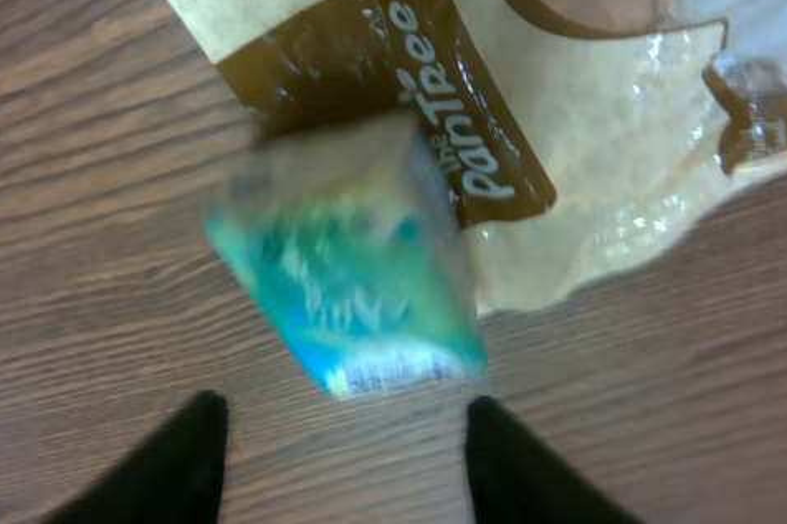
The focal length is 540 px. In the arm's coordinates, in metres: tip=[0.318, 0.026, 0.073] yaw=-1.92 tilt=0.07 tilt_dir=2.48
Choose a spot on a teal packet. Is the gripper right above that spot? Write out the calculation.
Teal packet: pixel (331, 219)
Where the gripper would land: (353, 321)
Error right in the picture ≈ -0.005 m
Error up in the picture ≈ 0.023 m
Picture right, in the arm's axes = (cos(yaw), sin(yaw)) = (cos(-1.92), sin(-1.92)) = (-0.342, -0.940)
Picture up, in the arm's axes = (-sin(yaw), cos(yaw)) = (0.940, -0.342)
Move = error right · picture right + error up · picture up = -0.005 · (-0.342, -0.940) + 0.023 · (0.940, -0.342) = (0.023, -0.003) m
New position = tip + move = (0.318, 0.026) + (0.023, -0.003) = (0.341, 0.023) m
Length of the move = √(0.023² + (-0.003)²) = 0.023 m
Lined up (within 0.02 m)? 0.023 ≥ 0.02, so no
